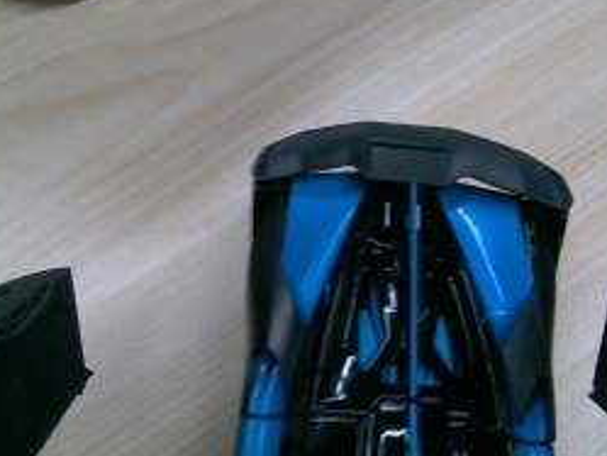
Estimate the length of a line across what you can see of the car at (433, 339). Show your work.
Real size: about 5.7 cm
Edge pixels: (251, 336), (549, 342)
Size in pixels = sqrt((549 - 251)^2 + (342 - 336)^2) = 298 px
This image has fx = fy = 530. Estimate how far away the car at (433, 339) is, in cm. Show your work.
Depth = focal length * real size / size in pixels = 530 * 5.7 / 298 = 10.1 cm
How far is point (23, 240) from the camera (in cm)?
14.3
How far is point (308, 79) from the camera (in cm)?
16.6
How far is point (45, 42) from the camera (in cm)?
16.8
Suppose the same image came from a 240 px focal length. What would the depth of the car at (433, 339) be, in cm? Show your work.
Depth = focal length * real size / size in pixels = 240 * 5.7 / 298 = 4.6 cm
